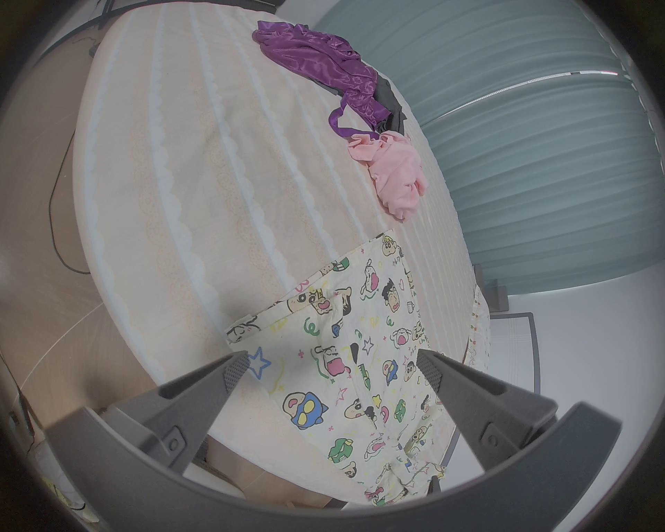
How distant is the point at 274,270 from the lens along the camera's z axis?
0.179 m

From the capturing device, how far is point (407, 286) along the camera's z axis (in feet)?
1.139

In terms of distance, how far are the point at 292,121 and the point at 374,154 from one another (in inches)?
6.76

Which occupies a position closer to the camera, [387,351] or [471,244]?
[387,351]

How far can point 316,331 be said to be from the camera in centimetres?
18.0

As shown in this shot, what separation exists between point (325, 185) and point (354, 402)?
29.9cm

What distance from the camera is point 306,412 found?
0.494ft

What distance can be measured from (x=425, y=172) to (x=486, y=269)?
1315mm

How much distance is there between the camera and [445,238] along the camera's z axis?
2.161 ft

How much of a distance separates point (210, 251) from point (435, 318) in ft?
1.743

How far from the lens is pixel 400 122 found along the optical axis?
1.320 ft

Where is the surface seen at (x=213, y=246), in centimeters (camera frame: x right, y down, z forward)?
(-10.5, -1.8, 14.2)

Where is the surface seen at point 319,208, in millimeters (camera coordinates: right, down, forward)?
(-16, -77, 235)

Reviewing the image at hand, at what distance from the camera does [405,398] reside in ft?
1.016

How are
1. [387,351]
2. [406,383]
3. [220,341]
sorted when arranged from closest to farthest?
[220,341] → [387,351] → [406,383]

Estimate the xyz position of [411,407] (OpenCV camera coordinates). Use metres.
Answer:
(0.180, 0.317, 0.314)

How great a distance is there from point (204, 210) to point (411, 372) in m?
0.450

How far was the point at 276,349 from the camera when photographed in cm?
14.6

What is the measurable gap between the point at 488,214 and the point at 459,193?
0.965 ft

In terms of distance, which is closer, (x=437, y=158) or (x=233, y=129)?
(x=233, y=129)

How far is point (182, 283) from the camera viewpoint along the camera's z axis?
121 mm

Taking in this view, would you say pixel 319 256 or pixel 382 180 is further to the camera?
pixel 382 180

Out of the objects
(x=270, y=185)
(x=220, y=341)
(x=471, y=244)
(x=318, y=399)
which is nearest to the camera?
(x=220, y=341)
